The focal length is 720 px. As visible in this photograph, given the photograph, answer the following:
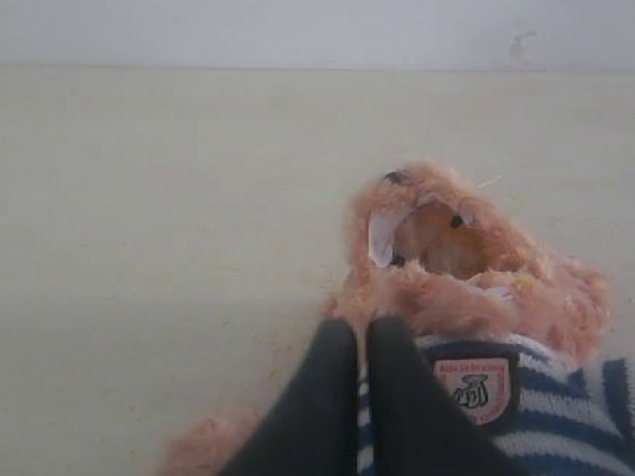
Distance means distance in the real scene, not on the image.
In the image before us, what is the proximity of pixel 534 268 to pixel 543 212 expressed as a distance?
0.565 ft

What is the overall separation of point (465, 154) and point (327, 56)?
173 mm

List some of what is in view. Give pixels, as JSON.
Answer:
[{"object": "teddy bear", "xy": [494, 301]}]

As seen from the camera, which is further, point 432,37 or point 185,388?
point 432,37

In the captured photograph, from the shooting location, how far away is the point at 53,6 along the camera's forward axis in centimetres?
61.7

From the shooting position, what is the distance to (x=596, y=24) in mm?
587

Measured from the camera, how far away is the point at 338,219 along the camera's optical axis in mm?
470

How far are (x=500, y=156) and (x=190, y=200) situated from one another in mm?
225

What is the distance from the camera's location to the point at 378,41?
613mm

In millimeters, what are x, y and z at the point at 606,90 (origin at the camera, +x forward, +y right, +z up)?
(596, 245, 125)

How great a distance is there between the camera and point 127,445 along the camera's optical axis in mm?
337

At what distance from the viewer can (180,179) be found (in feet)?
1.68

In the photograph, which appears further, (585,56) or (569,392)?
(585,56)

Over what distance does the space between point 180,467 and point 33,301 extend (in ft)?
0.49

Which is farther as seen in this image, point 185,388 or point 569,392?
point 185,388

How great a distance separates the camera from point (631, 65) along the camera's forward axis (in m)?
0.61

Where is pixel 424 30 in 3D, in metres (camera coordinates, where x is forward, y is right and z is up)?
(0.603, 0.091, 0.177)

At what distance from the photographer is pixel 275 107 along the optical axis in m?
0.59
